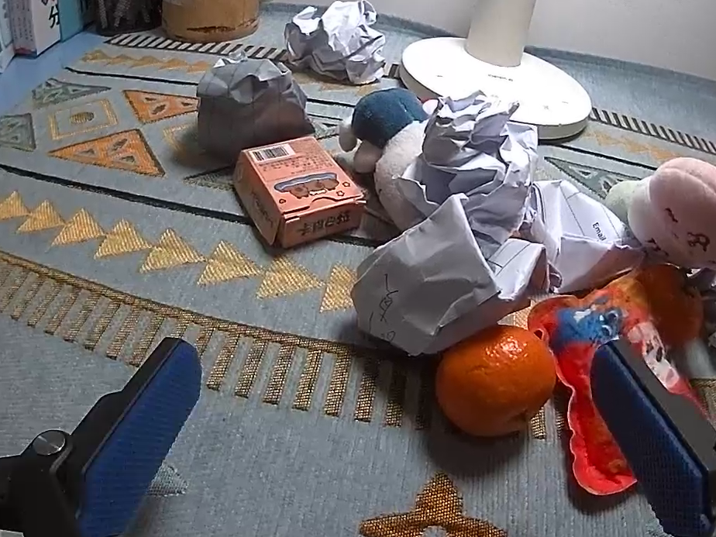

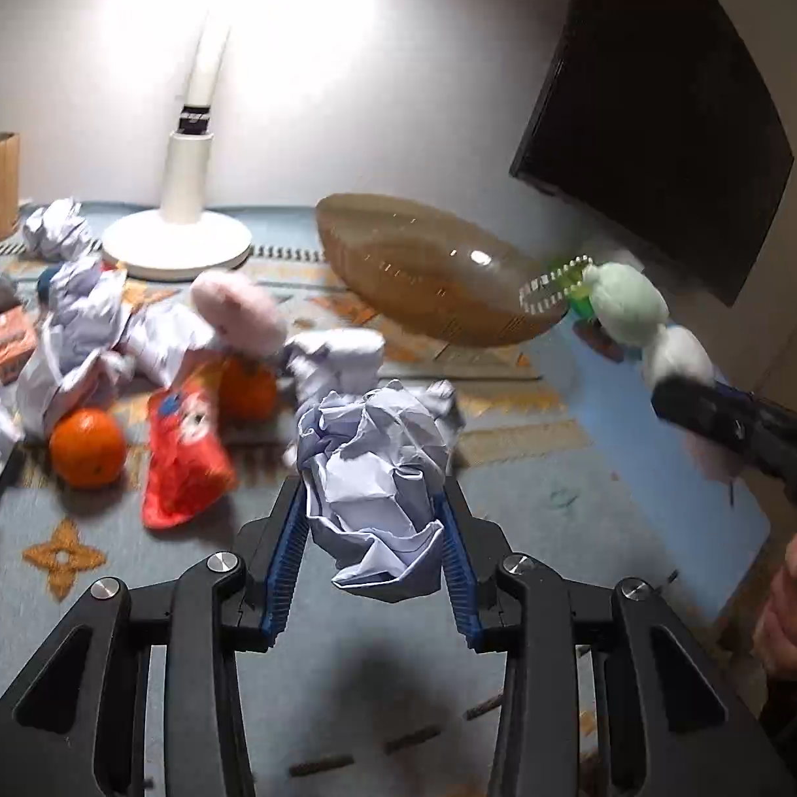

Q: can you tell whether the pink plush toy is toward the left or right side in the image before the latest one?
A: right
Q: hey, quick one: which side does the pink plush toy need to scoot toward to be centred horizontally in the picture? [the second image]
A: right
